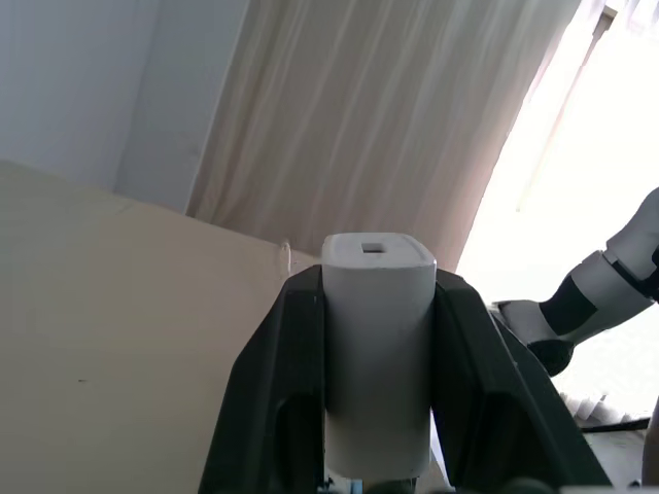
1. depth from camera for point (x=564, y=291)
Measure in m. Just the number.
0.379
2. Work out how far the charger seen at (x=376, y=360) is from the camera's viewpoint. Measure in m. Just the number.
0.077
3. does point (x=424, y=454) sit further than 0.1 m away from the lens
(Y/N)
N
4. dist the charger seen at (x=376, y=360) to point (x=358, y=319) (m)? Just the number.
0.009
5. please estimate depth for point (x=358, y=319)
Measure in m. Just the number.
0.077
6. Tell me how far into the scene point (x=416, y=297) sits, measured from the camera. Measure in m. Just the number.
0.076
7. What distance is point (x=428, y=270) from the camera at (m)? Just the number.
0.077
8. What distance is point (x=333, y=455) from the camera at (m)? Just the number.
0.084
